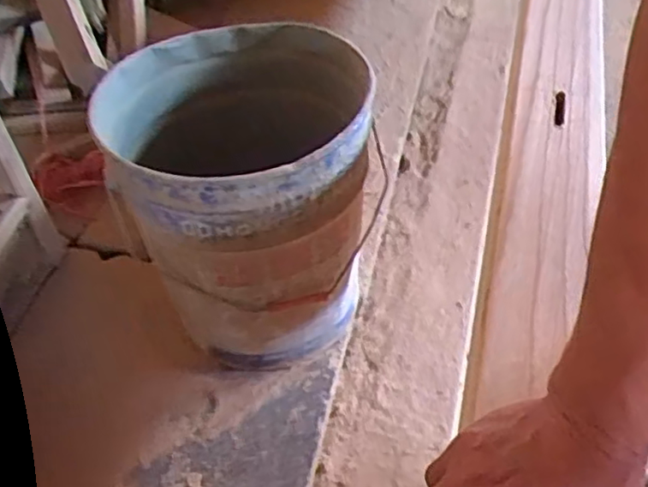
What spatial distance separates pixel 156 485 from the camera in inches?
30.67

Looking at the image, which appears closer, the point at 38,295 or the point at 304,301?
the point at 304,301

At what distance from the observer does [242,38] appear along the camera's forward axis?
783 mm

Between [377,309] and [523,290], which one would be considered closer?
[523,290]

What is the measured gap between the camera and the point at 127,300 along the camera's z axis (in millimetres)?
1018

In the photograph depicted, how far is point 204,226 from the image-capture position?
65.3 cm

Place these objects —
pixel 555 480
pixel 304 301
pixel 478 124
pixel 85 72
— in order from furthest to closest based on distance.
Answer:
pixel 478 124 → pixel 85 72 → pixel 304 301 → pixel 555 480

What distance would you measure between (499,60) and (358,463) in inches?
35.93

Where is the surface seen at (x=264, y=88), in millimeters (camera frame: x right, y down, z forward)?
(-77, -198, 827)

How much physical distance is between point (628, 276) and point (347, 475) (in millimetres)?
592

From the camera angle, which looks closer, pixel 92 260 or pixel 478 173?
pixel 92 260

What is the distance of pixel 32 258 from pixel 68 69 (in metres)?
0.386

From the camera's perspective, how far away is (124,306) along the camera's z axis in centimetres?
101.7

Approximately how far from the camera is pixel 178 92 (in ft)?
2.648

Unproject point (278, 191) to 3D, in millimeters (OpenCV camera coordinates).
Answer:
(-44, -51, 630)

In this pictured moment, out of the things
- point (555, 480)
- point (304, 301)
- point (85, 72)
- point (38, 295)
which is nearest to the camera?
point (555, 480)

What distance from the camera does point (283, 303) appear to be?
77.3 cm

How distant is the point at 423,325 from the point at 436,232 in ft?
0.645

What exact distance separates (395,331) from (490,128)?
0.533 meters

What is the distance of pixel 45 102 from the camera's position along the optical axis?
120.2 cm

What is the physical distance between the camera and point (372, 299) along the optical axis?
1041 millimetres

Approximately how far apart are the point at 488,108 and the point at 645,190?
108.5cm

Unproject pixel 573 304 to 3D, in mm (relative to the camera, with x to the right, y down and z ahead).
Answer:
(185, 45, 477)
